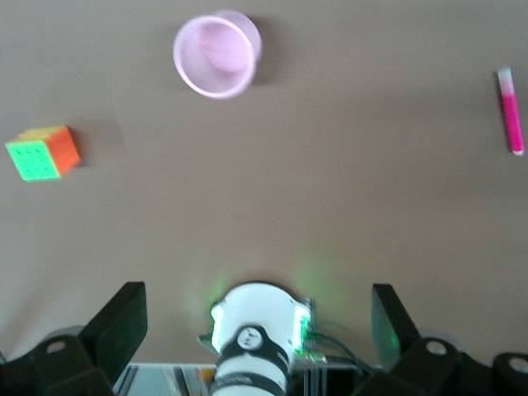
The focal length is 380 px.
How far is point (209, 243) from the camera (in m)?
0.67
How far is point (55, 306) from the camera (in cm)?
76.9
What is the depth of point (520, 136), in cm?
54.0
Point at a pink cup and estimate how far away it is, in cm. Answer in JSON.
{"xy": [217, 45], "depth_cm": 50.7}
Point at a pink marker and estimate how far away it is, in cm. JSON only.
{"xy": [509, 100], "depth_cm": 51.6}
